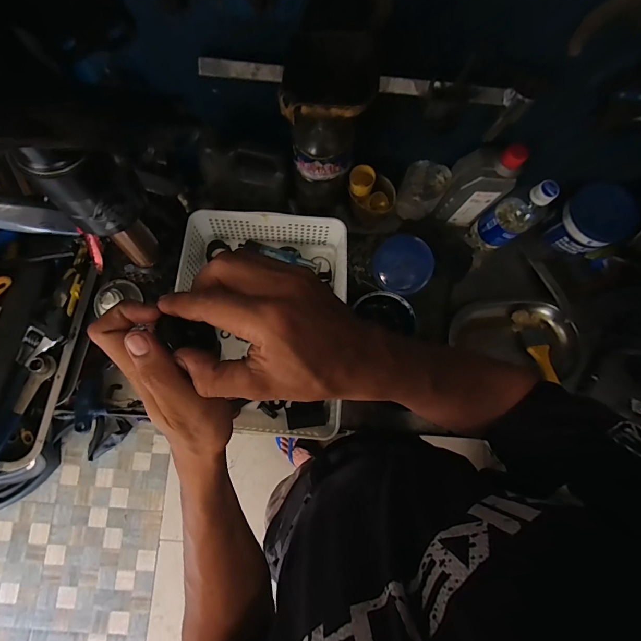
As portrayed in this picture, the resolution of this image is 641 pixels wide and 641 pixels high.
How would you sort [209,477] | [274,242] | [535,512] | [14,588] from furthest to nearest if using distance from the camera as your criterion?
[14,588] > [274,242] > [209,477] > [535,512]

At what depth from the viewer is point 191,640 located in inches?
11.82

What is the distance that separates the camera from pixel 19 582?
117.7cm

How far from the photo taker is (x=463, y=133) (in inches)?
21.07

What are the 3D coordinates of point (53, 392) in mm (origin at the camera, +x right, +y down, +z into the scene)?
(-375, 102, 471)

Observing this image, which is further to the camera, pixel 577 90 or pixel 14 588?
pixel 14 588

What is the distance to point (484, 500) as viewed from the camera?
27.3cm

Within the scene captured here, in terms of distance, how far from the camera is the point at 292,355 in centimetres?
20.9

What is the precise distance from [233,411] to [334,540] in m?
0.166

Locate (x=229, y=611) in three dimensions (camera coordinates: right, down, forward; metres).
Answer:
(-0.081, 0.255, 0.304)

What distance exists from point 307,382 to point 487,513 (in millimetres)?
158

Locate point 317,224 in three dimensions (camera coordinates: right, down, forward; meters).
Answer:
(-0.009, -0.150, 0.571)

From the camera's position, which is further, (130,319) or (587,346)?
(587,346)

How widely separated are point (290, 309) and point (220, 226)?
1.408ft

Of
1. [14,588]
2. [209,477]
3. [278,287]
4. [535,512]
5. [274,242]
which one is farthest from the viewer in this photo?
[14,588]

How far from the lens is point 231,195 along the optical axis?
558 mm

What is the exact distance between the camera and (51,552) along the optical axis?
1212mm

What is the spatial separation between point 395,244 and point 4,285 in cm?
59.5

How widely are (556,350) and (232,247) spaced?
0.580 meters

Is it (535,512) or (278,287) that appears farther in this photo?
(535,512)

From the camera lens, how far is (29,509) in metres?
1.230

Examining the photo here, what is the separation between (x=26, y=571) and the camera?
1.188 m

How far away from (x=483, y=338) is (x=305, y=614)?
501 mm
